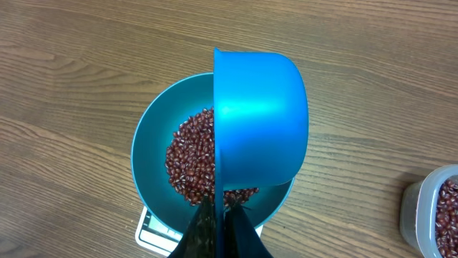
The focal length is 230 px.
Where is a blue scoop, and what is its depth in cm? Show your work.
Position in the image: (260, 99)
Opposite edges: (214, 119), (307, 117)
Apparent size = sqrt((307 - 214)^2 + (119 - 117)^2) = 93 px
Actual size: about 3.8 cm
Depth = focal length * actual size / apparent size = 230 * 3.8 / 93 = 9.4 cm
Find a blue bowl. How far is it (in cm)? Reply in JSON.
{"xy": [180, 102], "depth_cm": 27.4}
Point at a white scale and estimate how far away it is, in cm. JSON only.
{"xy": [156, 239], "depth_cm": 29.6}
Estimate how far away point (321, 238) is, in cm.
29.5
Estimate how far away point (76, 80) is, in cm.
37.9
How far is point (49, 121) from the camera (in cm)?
36.5
